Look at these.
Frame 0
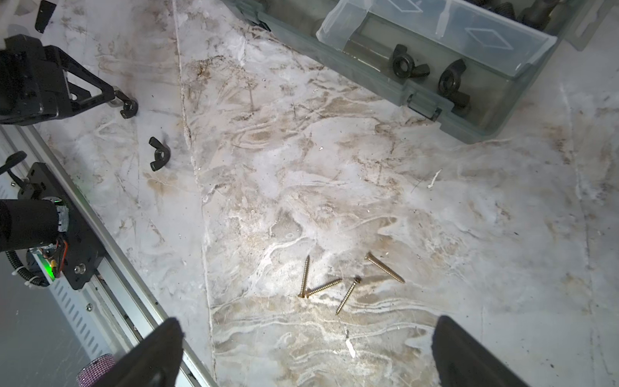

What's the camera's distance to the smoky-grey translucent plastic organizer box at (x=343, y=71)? 23.7 centimetres
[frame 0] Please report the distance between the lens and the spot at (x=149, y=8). 35.0 centimetres
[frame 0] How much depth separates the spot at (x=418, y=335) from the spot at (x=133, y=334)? 10.5 centimetres
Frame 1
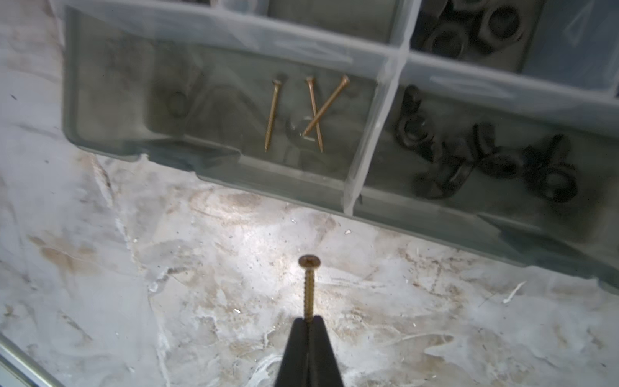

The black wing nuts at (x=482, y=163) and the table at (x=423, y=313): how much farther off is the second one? 3.4 centimetres
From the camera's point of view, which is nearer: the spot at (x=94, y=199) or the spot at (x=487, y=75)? The spot at (x=487, y=75)
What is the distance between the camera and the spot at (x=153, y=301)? 20.1 centimetres
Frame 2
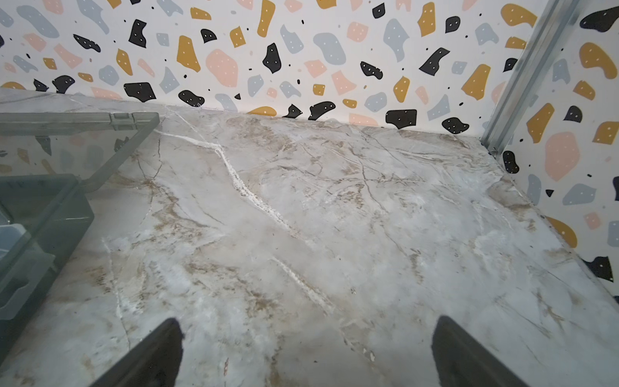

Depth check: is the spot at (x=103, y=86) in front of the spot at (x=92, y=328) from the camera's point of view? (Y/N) N
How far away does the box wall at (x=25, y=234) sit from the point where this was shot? 17.8 centimetres
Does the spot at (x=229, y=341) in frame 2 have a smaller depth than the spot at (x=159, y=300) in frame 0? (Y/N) Y
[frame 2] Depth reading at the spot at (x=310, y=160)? 35.5 centimetres
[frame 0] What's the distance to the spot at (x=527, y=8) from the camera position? 19.8 centimetres
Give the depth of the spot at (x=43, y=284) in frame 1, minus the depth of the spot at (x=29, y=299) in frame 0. -19.3 centimetres
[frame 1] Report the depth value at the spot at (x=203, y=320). 19.9 centimetres
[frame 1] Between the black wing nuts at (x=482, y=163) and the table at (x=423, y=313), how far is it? 10.0 centimetres
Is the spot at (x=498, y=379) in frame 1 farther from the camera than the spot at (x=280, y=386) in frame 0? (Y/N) N
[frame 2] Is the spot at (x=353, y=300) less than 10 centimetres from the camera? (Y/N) N
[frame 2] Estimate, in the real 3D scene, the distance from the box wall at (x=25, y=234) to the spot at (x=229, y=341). 15.6 centimetres
